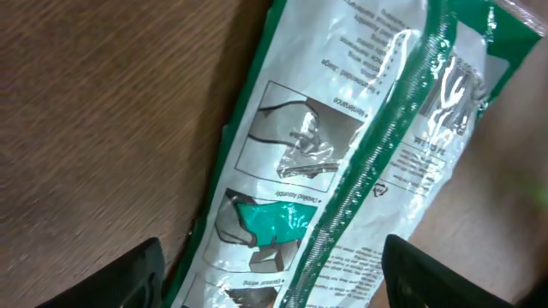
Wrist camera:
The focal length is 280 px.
If the end effector should aim straight at the packet near [379, 74], what in-plane move is needed?
1.9 inches right / 2.0 inches up

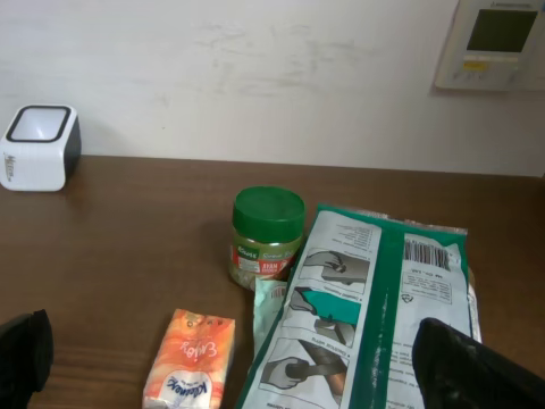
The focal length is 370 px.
If the end effector should aim straight at the orange Kleenex tissue pack near [187, 375], what in-plane move is needed?
1.0 inches left / 5.2 inches down

